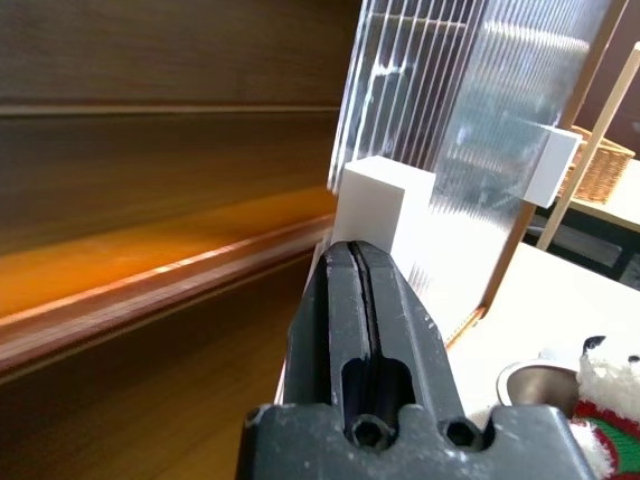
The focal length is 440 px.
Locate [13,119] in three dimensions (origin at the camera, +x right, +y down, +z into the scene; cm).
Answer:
(-7.7, -3.0, 11.0)

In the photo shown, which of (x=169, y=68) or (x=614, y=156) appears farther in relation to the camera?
(x=614, y=156)

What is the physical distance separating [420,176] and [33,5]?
3.92 inches

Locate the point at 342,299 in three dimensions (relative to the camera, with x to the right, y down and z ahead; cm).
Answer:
(0.4, 1.0, 7.7)

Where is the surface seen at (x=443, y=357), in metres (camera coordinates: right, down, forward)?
(0.020, 0.019, 0.070)

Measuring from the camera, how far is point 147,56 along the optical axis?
12.6 centimetres

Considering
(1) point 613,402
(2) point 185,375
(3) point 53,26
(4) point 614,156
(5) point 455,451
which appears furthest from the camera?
(4) point 614,156

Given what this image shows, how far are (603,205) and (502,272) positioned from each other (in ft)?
2.59

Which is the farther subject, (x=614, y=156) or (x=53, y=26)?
(x=614, y=156)

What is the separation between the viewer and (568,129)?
34.5 centimetres

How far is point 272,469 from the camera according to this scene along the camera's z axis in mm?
53

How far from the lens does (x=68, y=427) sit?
132 millimetres

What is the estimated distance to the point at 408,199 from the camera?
0.10 meters

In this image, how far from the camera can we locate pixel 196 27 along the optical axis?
132 mm

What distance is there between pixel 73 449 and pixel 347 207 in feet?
0.37

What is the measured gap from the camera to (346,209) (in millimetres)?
111

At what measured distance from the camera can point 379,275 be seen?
85 mm

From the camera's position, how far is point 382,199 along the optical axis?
10.4 centimetres

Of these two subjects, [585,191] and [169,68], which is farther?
[585,191]

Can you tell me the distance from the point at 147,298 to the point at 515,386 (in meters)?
0.25

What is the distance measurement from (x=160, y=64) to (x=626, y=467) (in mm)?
291

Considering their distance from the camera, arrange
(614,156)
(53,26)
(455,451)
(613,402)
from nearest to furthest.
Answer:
(455,451), (53,26), (613,402), (614,156)

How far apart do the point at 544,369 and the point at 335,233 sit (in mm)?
255
